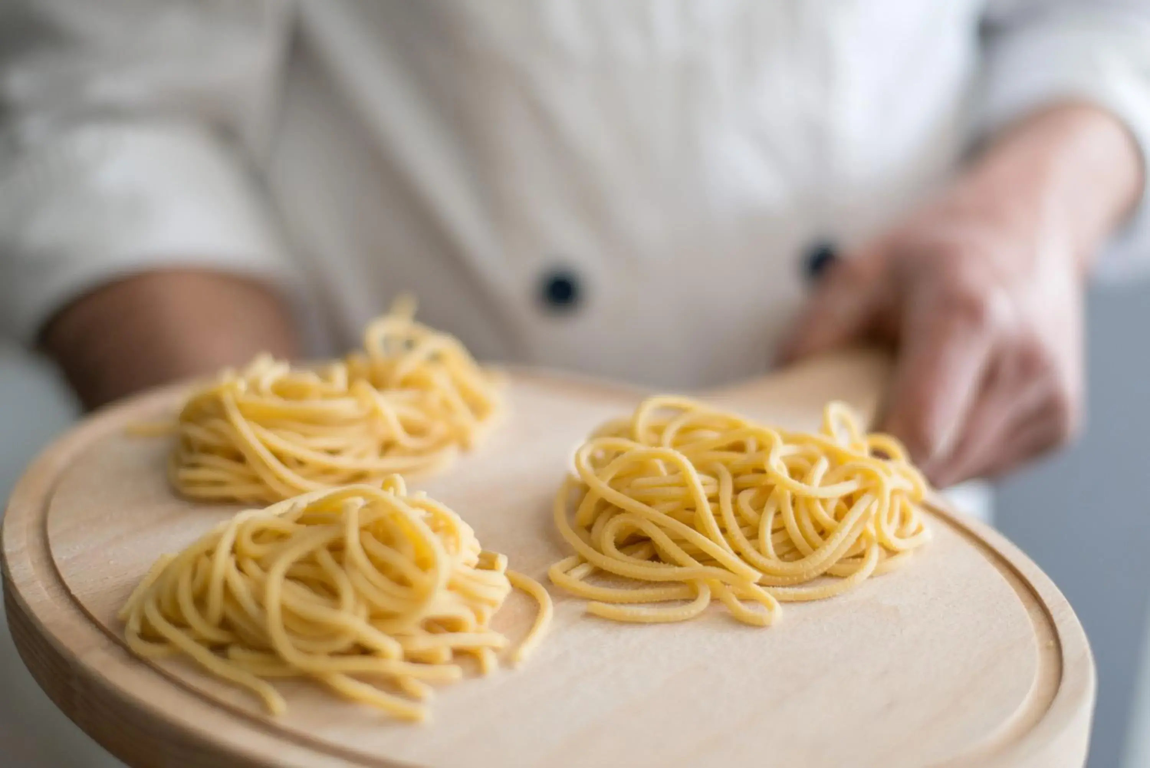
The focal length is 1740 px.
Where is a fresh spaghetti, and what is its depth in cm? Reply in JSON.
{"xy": [334, 600], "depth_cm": 47.0}
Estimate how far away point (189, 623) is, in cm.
47.0
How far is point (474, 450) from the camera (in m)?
0.584
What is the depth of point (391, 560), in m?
0.473
